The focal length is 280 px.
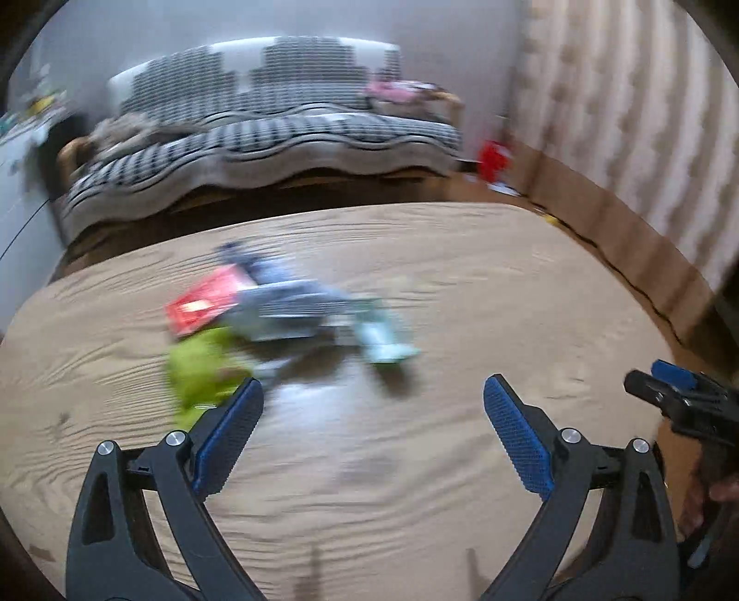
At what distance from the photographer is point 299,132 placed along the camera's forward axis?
2.704ft

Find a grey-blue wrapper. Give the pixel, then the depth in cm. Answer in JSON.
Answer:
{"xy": [287, 310], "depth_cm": 21.4}

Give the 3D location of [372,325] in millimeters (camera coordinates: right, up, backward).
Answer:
(2, -23, -248)

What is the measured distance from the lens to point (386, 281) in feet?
1.083

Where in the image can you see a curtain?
(647,139)

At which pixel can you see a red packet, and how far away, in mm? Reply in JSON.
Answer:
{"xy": [203, 308], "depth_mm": 241}

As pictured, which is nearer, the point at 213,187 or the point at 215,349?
the point at 215,349

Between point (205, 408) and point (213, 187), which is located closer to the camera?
point (205, 408)

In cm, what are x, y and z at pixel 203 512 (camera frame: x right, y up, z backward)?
(-3.6, -4.6, -4.0)

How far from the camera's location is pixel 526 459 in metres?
0.066

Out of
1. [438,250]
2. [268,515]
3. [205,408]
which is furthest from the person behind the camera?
[438,250]

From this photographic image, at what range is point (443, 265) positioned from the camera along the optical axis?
0.365 meters

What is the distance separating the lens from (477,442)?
0.199 m

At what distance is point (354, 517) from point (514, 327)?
10.09 inches

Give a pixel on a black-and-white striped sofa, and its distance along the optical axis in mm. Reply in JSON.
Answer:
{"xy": [277, 134], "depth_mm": 801}

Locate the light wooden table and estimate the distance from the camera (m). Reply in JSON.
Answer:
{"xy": [462, 287], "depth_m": 0.336}

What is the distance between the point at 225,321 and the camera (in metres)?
0.235

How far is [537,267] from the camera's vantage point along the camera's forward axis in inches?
15.52

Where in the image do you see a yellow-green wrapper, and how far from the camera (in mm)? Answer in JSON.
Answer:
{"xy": [201, 370], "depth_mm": 175}

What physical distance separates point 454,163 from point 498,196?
0.913 metres

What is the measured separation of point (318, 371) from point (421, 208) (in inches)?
14.09

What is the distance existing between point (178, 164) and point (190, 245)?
588 millimetres

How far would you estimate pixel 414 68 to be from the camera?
1.374m
